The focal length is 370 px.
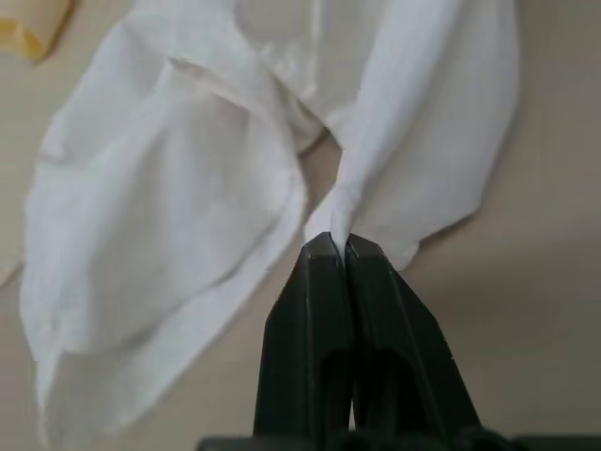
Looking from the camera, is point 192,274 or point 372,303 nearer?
point 372,303

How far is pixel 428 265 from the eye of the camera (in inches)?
5.39

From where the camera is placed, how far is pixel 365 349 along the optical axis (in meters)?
0.063

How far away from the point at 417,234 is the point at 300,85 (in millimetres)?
83

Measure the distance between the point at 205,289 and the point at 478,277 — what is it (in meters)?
0.119

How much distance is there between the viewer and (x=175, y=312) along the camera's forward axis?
7.11 inches

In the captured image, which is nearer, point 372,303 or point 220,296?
point 372,303

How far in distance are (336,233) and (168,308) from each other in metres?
0.123

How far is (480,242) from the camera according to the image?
0.136m

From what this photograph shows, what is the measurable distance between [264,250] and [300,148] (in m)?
0.049

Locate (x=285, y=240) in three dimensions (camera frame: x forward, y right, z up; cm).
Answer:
(16.3, -0.6, -0.6)

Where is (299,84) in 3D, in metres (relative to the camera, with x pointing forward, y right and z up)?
(0.162, 0.000, 0.062)

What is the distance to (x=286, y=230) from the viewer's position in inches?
6.43

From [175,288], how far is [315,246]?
11.9cm

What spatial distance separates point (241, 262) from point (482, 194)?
104 mm

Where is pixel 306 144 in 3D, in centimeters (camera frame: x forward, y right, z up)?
(16.9, 0.3, 3.7)

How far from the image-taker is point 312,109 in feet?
0.530

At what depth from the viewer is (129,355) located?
0.188 meters

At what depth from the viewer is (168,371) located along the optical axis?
0.181 meters

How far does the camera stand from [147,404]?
7.20 inches
